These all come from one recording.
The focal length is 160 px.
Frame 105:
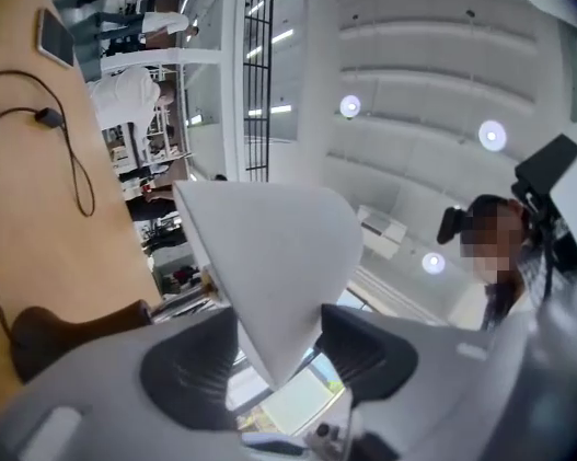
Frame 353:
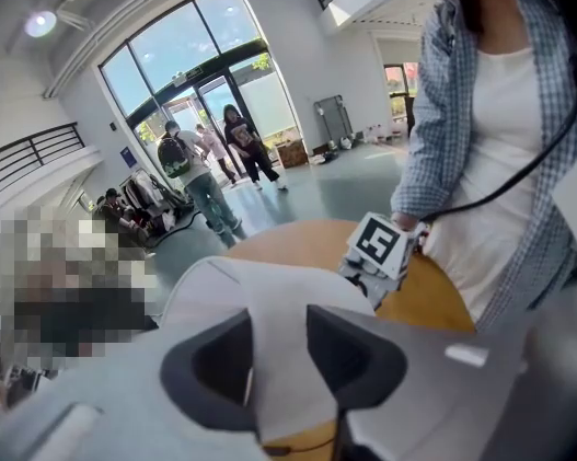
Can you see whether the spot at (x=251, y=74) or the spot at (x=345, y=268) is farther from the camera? spot at (x=251, y=74)
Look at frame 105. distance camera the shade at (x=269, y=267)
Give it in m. 0.09
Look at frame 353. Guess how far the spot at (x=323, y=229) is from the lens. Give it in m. 0.64
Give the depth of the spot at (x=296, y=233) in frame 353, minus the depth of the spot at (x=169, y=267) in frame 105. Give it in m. -2.88
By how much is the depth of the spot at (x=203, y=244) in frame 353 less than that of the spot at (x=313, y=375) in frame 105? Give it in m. 0.45
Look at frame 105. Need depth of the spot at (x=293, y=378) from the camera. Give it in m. 2.50
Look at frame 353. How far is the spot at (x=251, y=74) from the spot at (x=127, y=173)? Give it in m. 3.30
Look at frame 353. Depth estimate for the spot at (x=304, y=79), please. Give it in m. 2.29
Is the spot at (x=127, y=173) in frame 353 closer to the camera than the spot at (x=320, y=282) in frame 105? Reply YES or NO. NO
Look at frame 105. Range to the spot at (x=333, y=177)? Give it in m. 4.02
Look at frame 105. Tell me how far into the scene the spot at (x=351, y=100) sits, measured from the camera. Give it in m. 2.95
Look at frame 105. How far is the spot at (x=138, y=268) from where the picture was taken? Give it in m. 0.44
